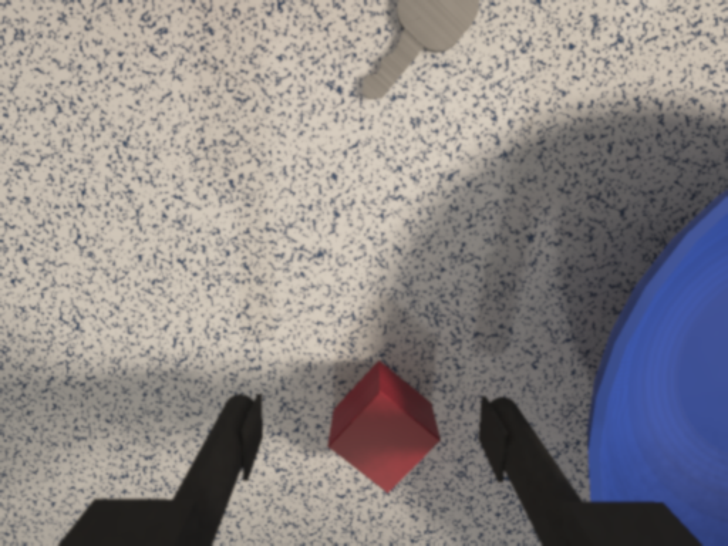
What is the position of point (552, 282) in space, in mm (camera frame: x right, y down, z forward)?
(65, 3, 167)

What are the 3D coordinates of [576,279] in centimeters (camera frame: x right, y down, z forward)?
(7.3, 0.2, 16.6)

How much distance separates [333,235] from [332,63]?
55 millimetres

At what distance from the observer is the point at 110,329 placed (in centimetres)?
17.3

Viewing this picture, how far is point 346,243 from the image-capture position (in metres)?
0.165

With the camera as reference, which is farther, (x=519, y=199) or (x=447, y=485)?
(x=447, y=485)

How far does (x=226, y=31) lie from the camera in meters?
0.152

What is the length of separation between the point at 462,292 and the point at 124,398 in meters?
0.130

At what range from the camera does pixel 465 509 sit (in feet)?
0.610

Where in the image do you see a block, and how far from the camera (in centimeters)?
(383, 427), 15.1 centimeters

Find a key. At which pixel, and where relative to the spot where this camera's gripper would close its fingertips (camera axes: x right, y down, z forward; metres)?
[421, 33], offset (0.015, -0.120, -0.006)

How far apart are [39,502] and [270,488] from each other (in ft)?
0.301

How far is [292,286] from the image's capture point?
6.64 inches

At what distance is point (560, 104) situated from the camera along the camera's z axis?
0.507 ft

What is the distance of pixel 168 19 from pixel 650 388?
0.662 ft

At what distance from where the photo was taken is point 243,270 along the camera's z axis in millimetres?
168

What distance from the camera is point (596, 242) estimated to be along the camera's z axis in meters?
0.163
